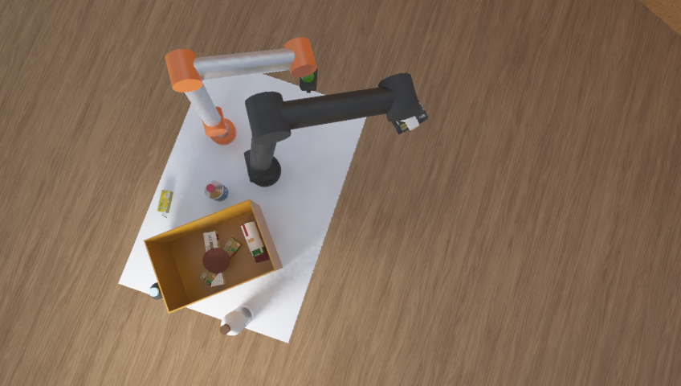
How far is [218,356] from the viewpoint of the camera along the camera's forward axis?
225.4cm

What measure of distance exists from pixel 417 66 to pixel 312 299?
142.5 cm

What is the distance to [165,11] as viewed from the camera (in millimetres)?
2495

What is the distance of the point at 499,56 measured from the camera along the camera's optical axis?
2.50 meters

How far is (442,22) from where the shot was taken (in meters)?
2.52

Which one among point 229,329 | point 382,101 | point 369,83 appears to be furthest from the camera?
point 369,83

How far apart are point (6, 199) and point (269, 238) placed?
1697mm

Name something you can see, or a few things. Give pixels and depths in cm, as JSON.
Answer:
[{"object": "bottle", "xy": [236, 320], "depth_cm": 144.6}, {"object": "can", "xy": [253, 239], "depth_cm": 163.8}, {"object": "box", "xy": [165, 201], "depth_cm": 167.8}]

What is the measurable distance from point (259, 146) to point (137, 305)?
4.926ft

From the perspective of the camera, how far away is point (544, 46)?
2.52 meters

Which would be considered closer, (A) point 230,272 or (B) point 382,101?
(B) point 382,101

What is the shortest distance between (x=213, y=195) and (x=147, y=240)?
272 mm

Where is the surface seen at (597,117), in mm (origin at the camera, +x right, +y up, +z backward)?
(1459, 426, -2468)

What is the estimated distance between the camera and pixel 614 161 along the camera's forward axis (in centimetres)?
243.7

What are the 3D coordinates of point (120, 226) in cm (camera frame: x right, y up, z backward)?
(-118.0, -17.8, -233.0)

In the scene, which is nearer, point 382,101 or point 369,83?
point 382,101

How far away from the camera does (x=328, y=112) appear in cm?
114.3

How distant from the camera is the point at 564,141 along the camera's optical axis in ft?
8.03
